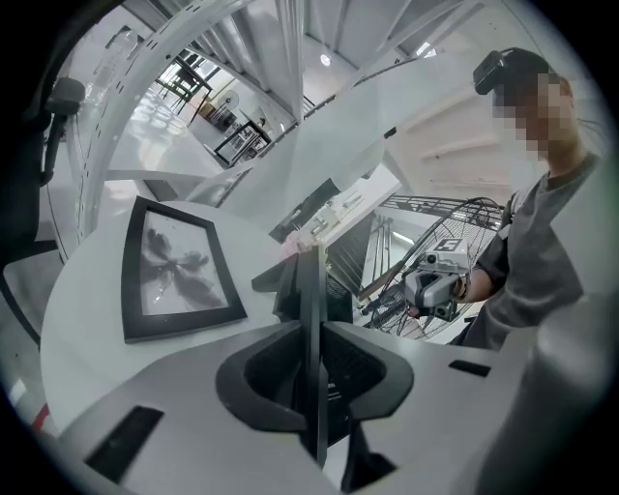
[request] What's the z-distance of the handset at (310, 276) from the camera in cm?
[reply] 11.7 cm
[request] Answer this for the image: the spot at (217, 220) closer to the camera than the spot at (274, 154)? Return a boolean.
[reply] true
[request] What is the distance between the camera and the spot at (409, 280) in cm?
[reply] 21.1 cm
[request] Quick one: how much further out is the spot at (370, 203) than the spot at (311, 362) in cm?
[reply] 221.4 cm
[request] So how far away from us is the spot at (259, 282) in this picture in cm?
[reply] 19.0 cm
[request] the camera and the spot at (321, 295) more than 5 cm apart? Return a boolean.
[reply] true
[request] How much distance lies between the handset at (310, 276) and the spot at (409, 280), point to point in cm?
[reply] 19.3 cm
